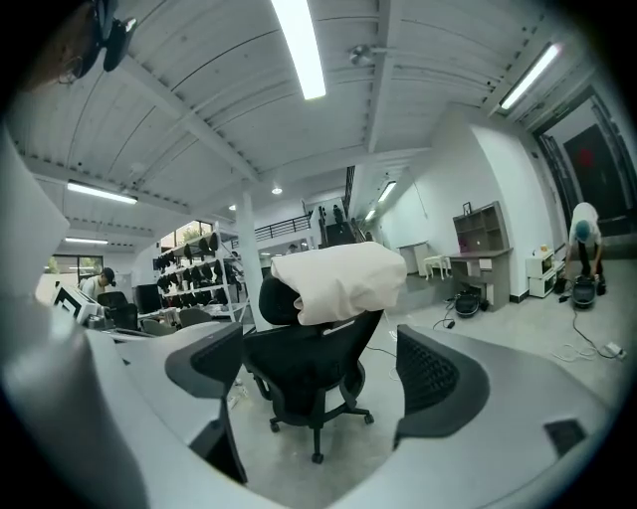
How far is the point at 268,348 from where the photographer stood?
0.363 metres

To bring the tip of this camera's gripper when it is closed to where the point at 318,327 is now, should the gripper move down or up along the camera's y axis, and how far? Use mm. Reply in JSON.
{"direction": "down", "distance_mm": 136}

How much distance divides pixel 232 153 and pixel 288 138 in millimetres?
842

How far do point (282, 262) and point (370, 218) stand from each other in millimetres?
5811

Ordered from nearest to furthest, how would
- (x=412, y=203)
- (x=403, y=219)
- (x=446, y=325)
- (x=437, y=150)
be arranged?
(x=446, y=325) < (x=437, y=150) < (x=412, y=203) < (x=403, y=219)

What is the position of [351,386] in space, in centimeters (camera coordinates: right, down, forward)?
(16.3, 65.3, 57.9)

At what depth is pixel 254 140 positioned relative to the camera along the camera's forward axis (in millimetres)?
1763

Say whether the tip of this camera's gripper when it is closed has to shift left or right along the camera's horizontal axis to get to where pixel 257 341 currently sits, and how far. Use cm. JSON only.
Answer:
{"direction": "left", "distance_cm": 14.7}

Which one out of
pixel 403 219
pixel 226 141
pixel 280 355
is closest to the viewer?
pixel 280 355

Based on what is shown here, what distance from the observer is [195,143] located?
55.35 inches

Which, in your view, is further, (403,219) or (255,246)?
(403,219)

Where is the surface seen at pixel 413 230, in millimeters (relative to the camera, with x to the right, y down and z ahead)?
(2585, -602, 3667)

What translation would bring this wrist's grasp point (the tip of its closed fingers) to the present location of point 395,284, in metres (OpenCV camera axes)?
(0.137, 0.002, 0.127)

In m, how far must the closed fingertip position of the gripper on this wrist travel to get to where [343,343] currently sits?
0.566

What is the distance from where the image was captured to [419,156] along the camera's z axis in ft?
8.184

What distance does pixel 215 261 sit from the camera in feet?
6.705

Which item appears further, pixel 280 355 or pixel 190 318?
pixel 190 318

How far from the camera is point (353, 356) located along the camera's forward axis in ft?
2.043

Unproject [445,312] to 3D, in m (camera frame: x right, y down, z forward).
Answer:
(1.808, 0.861, 1.679)

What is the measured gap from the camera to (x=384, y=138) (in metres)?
2.104

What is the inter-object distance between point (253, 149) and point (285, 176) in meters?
0.717

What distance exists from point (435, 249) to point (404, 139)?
2349 millimetres

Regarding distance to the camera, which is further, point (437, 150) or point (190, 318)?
point (437, 150)

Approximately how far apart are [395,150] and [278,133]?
6.437 feet

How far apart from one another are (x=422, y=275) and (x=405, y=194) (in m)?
2.176

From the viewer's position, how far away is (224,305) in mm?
1963

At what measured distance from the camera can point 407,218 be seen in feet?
12.546
